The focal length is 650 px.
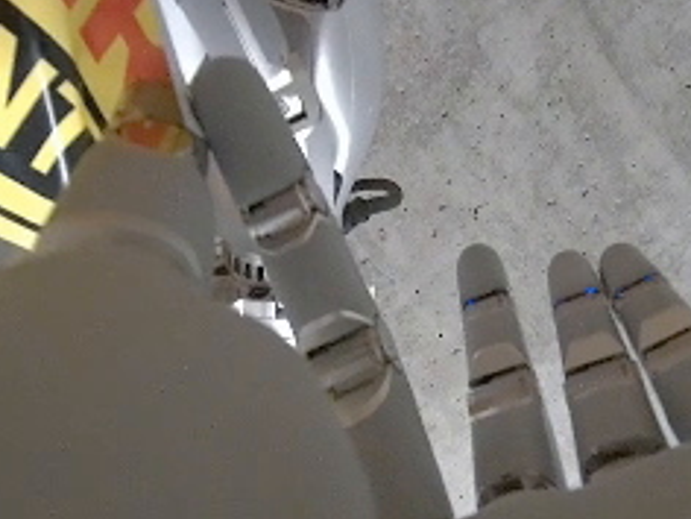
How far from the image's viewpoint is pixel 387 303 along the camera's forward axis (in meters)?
0.79

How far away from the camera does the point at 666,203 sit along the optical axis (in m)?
0.78

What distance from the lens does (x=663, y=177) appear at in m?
0.78

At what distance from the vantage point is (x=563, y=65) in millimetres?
747

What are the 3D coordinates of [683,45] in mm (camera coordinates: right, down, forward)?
(401, -230, 751)

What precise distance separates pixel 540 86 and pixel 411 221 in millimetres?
204

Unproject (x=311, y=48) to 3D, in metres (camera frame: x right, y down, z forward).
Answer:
(-0.009, -0.063, 0.227)

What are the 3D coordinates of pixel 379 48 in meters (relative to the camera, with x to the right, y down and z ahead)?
(0.014, -0.071, 0.253)

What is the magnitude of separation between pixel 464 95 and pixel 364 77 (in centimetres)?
52.7

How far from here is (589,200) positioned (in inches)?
30.61

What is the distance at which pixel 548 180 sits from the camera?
0.77 m

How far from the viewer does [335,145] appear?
0.811 feet

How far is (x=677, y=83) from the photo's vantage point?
75.9 centimetres

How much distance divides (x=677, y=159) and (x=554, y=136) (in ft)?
0.54

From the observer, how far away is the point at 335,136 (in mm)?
246
